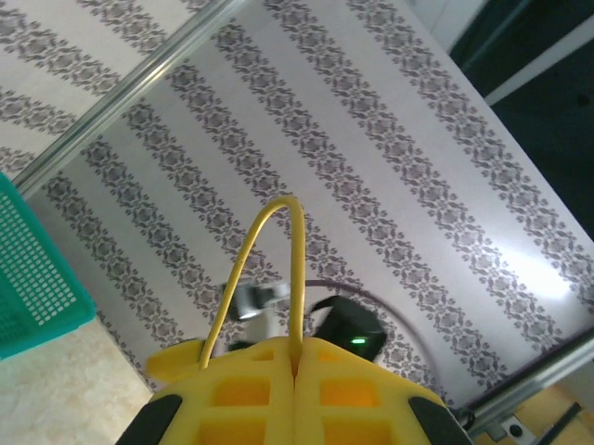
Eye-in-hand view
The point at x=412, y=122 is how far from the camera?
roughly 75.7 centimetres
The point at x=153, y=420 to the point at x=85, y=306, how far?
roughly 69.6 centimetres
I want to know how far the point at x=85, y=306 is from the camera.
roughly 65.0 centimetres
Of the point at x=178, y=165 and the point at x=157, y=425, is the latter farther from the camera? (yes/no)
no
Camera distance of the point at x=590, y=195?
roughly 317.7 centimetres
Give the depth of the point at x=153, y=420 relative to the camera.
roughly 5.7 centimetres
Say whether the point at x=368, y=385 is located less than 5 centimetres from the camera that shot this. (yes/no)
no
Please estimate how far the point at x=590, y=195 lies from the point at x=368, y=385.
roughly 407.8 centimetres
